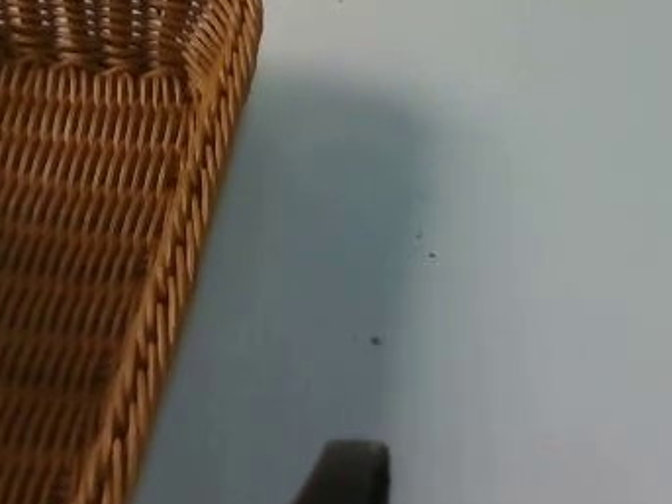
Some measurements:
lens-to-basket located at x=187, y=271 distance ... 17.5 in
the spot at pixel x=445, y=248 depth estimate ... 20.8 in
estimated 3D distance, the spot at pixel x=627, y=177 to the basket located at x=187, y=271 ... 8.8 in
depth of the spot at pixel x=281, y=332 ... 19.8 in
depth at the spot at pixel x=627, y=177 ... 21.7 in
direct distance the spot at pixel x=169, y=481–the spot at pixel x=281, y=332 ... 3.0 in
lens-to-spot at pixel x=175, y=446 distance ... 18.7 in
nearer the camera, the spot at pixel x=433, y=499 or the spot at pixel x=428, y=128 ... the spot at pixel x=433, y=499
